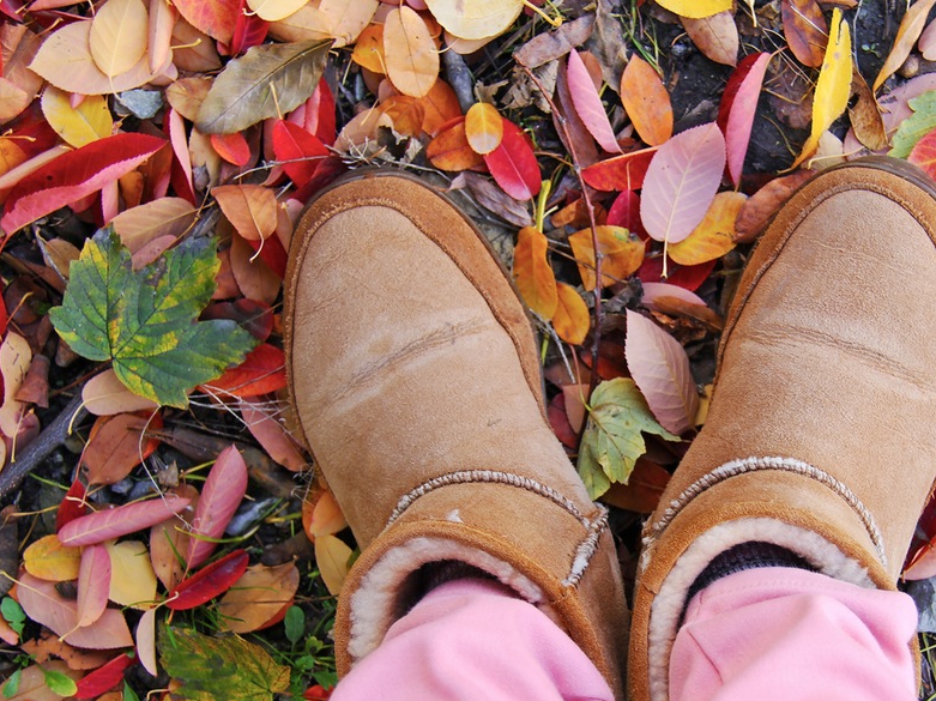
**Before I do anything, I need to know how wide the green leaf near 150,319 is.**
Somewhere near 79 millimeters.

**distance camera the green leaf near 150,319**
Estimated at 455 millimeters.

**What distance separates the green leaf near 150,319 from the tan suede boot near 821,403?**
Straight line: 280 millimeters.

